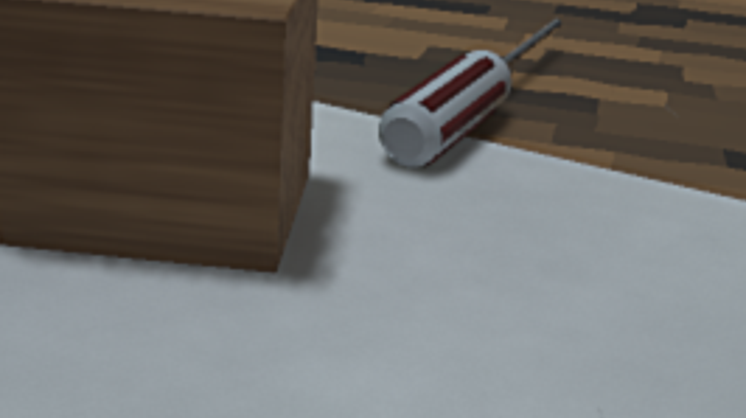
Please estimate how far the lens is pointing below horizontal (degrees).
25
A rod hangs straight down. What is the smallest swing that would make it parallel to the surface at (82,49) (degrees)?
0
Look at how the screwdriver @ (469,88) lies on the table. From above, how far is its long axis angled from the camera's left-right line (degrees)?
64
